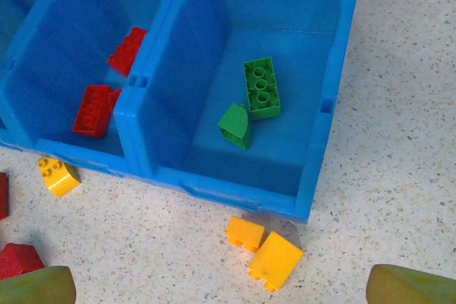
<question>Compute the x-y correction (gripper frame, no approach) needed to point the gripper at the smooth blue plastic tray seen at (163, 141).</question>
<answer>5.1 cm to the left, 2.4 cm down</answer>
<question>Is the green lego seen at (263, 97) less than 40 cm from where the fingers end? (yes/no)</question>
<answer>Yes</answer>
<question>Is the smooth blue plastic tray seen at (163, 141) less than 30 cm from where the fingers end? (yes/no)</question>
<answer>Yes</answer>
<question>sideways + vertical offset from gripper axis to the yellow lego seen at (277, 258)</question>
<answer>5.0 cm to the right, 10.2 cm down</answer>
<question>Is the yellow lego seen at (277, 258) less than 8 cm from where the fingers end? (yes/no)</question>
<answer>No</answer>
